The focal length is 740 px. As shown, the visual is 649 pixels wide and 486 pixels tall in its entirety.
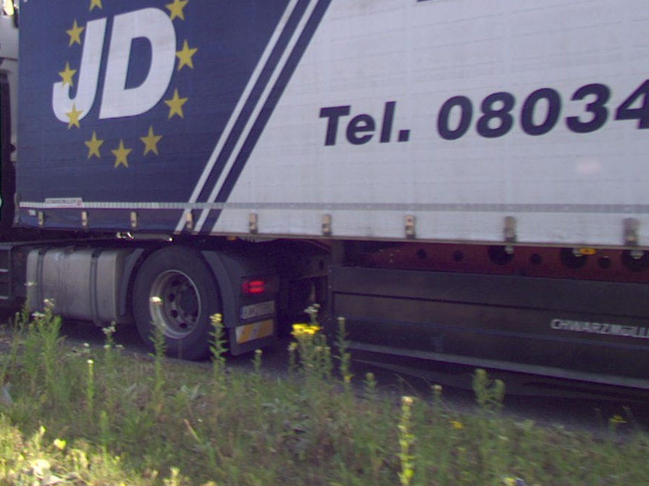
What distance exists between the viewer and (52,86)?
6941mm

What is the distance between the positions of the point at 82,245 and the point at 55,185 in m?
0.84

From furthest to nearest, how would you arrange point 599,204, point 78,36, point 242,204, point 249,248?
1. point 249,248
2. point 78,36
3. point 242,204
4. point 599,204

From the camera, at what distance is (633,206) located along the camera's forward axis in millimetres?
4536

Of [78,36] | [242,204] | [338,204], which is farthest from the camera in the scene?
[78,36]

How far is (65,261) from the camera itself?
6.94 m

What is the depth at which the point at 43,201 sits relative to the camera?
7115 mm

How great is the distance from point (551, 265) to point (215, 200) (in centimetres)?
282

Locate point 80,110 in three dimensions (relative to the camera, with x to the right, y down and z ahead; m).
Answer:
(-2.34, -1.24, 6.79)

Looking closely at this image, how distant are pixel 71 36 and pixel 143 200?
1869mm

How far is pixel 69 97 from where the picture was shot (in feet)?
22.6

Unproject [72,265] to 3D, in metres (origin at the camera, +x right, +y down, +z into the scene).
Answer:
(-2.46, 0.23, 6.99)

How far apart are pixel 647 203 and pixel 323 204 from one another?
2.06 metres

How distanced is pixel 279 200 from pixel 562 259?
8.20ft

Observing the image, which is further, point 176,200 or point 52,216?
point 52,216

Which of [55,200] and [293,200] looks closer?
[293,200]

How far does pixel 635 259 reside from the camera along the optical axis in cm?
635

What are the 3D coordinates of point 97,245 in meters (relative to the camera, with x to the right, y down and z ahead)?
(-2.45, 0.03, 7.71)

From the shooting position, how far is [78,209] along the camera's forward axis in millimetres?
6899

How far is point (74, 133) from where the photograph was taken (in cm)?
685

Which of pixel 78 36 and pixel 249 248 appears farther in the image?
pixel 249 248

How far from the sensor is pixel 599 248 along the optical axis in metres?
4.78

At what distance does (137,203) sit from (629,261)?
408 cm
